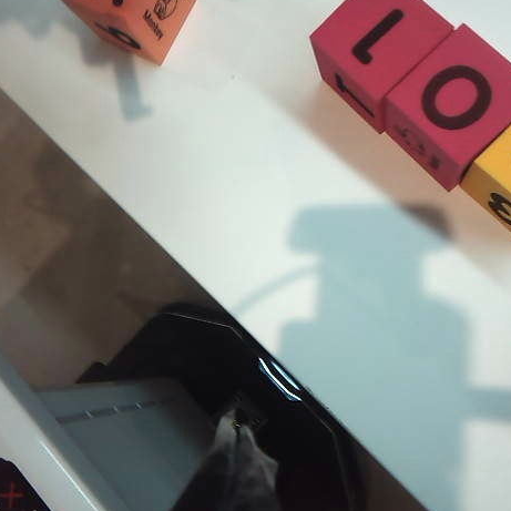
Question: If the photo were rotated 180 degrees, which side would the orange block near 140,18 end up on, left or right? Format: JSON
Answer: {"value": "right"}

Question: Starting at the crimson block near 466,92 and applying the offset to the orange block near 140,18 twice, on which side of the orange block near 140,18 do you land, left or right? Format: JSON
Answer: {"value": "left"}

